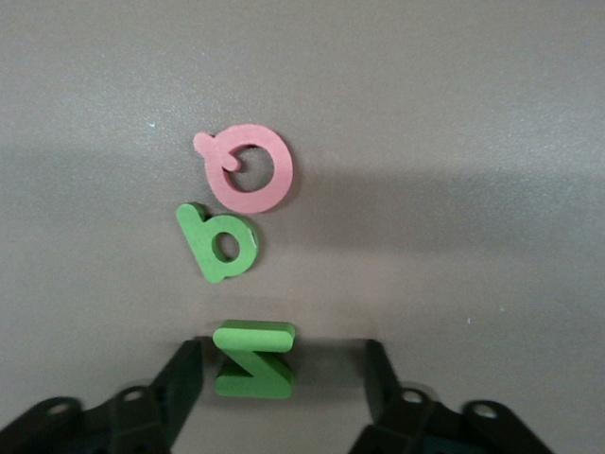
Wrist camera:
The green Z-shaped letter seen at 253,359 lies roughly 0.022 meters from the fingertips.
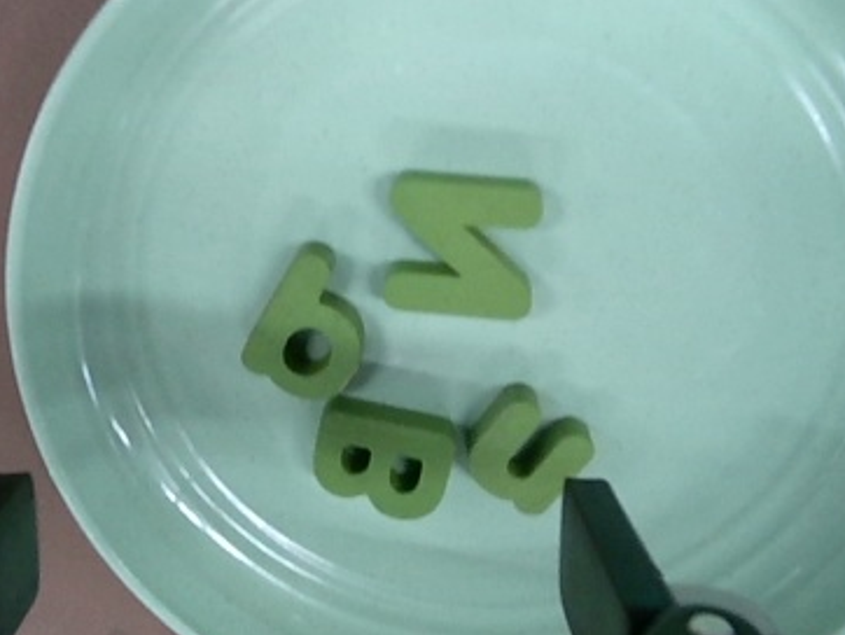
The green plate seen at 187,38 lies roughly 0.097 meters from the fingertips.
